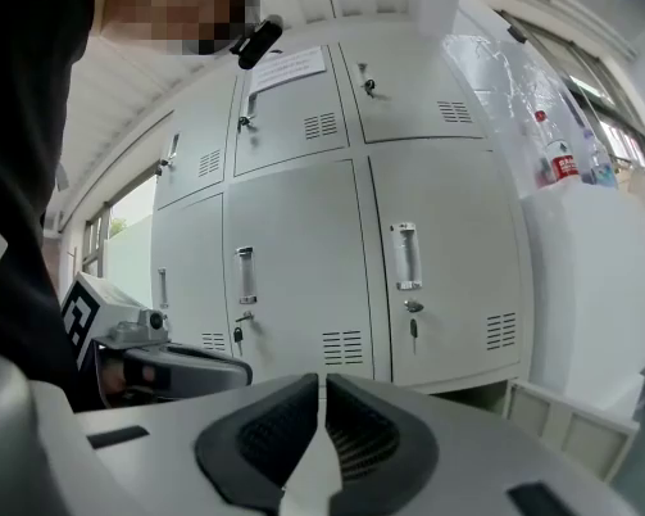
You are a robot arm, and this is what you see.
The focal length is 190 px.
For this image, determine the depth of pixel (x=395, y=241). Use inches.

12.0 in

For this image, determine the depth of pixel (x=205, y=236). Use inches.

16.1 in

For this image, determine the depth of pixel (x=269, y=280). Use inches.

13.9 in

